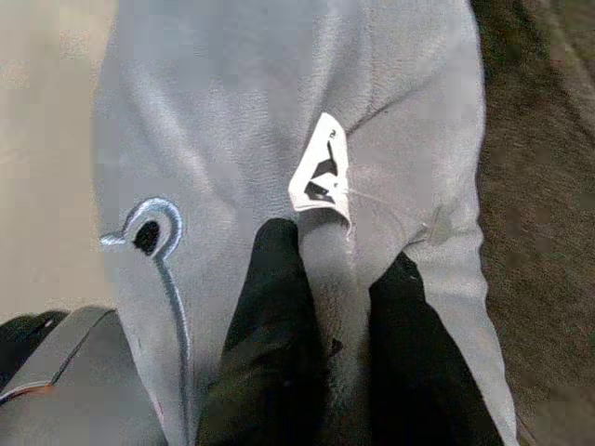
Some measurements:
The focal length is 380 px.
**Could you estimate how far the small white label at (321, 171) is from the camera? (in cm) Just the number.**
8.8

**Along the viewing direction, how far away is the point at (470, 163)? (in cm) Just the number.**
11.0

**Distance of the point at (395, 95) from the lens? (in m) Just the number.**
0.105

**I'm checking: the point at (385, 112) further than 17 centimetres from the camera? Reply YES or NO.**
NO

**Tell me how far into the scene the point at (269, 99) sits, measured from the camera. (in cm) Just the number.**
10.3

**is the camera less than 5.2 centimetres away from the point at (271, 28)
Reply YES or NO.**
NO

